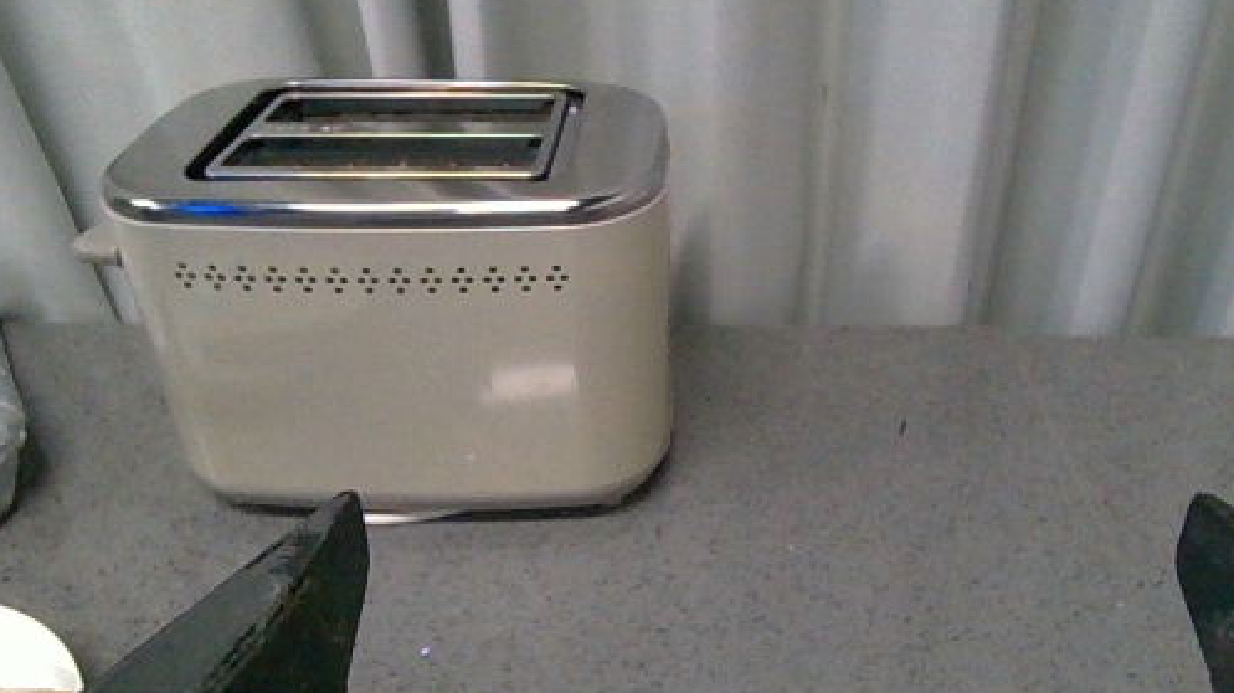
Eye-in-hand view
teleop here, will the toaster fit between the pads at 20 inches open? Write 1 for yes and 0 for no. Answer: 1
